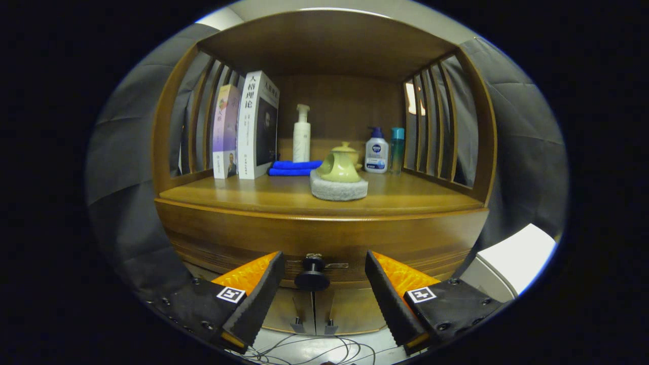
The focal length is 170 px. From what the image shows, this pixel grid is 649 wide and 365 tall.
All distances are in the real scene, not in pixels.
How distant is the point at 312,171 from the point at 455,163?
11.26 inches

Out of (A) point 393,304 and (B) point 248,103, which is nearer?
(A) point 393,304

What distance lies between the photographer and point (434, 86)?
267 millimetres

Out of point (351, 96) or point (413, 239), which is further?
point (351, 96)

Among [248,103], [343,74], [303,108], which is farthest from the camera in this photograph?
[343,74]

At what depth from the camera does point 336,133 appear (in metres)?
0.48

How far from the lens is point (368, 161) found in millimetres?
419

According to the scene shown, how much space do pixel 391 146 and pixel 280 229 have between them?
0.37 m

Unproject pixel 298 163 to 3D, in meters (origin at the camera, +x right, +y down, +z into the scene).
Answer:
(-0.065, -0.063, 0.351)

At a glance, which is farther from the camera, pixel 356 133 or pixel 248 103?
pixel 356 133

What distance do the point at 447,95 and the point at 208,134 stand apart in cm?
54.6

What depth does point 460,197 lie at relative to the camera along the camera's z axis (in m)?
0.21

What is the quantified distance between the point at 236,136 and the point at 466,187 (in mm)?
479

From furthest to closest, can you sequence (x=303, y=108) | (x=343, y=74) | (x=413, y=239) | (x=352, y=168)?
(x=343, y=74)
(x=303, y=108)
(x=352, y=168)
(x=413, y=239)

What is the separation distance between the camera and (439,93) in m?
0.26

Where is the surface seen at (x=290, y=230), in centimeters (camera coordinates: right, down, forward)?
(-3.9, 5.0, 16.5)

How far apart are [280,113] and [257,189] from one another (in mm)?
351

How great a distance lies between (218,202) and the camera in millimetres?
171

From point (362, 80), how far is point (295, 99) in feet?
0.78

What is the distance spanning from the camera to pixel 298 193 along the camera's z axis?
22.1cm

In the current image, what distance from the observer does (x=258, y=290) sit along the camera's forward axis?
0.08 metres

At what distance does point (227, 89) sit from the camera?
0.24 metres

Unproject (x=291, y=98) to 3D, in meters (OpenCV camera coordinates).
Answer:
(-0.118, -0.331, 0.442)
